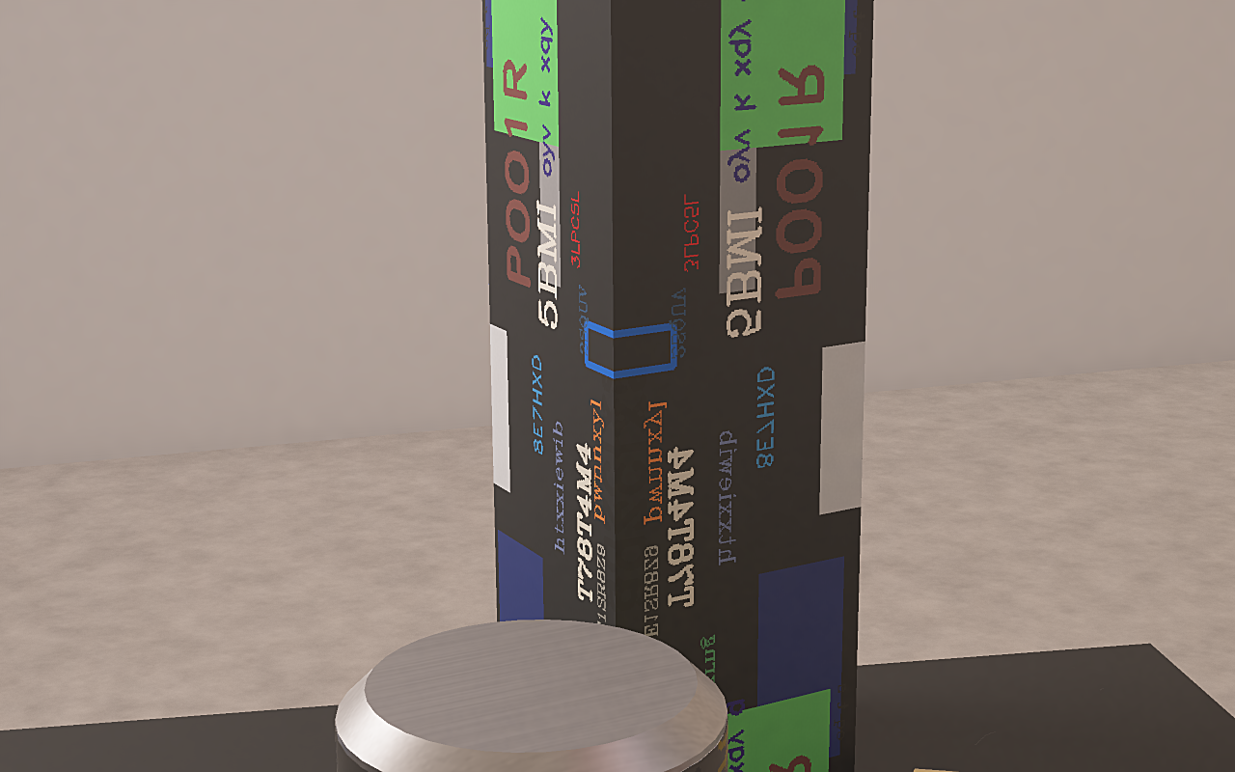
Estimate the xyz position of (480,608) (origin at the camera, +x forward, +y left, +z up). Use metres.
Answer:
(2.504, 0.170, -0.276)

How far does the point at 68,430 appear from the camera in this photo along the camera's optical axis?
3103 millimetres

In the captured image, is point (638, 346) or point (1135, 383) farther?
point (1135, 383)

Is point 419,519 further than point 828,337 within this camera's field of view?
Yes

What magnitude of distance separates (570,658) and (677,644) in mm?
224

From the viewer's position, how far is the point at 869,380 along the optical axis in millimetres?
3481

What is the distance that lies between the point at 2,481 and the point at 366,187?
2.322 ft

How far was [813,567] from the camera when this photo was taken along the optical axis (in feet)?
1.696

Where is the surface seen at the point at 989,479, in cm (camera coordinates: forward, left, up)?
(300.3, -55.4, -13.9)

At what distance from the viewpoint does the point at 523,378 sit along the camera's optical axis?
20.37 inches

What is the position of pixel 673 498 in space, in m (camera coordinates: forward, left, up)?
(0.491, -0.014, -0.027)

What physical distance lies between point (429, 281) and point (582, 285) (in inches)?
108.19

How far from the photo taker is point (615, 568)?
0.487 meters

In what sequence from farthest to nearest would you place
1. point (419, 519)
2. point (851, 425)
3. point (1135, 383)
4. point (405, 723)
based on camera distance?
1. point (1135, 383)
2. point (419, 519)
3. point (851, 425)
4. point (405, 723)

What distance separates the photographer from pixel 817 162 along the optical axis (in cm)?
49.0

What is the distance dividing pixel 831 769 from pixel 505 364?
0.138 meters

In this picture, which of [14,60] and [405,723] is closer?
[405,723]

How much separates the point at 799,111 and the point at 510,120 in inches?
2.88

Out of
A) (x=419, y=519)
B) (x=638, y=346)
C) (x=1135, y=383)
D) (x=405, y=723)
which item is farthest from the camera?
(x=1135, y=383)

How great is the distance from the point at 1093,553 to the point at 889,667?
214.2cm

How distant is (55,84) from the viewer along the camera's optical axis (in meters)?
2.973

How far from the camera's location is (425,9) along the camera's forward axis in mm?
3103

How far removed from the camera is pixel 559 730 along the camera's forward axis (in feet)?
0.844
